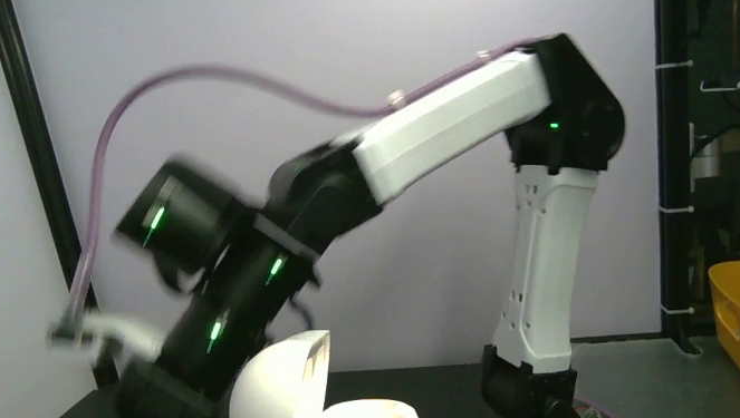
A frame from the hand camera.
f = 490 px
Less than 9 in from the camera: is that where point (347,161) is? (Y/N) N
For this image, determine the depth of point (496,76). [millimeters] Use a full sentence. Seen from the camera, point (496,76) lies at a depth of 390 mm.
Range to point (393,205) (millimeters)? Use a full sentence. The distance between the lens and point (393,205) is 796 mm.
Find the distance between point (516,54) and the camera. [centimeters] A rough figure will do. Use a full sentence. The z-distance from the camera to point (516,54) is 42 cm.
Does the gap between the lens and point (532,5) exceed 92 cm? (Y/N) N
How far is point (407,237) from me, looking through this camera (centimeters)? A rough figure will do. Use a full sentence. The depth of point (407,237) is 81 cm.
